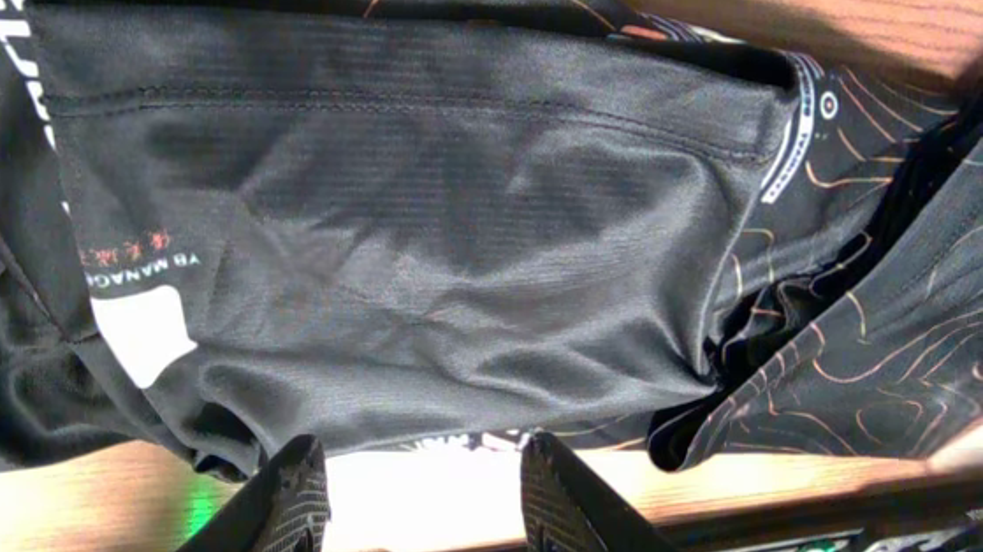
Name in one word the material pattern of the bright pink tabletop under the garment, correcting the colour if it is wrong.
Brown

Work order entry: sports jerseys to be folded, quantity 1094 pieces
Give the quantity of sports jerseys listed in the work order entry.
1094 pieces

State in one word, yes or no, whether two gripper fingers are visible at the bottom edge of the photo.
Yes

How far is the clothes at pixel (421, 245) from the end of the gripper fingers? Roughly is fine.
8 cm

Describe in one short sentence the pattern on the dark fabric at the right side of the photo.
It has thin, wavy orange and tan lines on a black background.

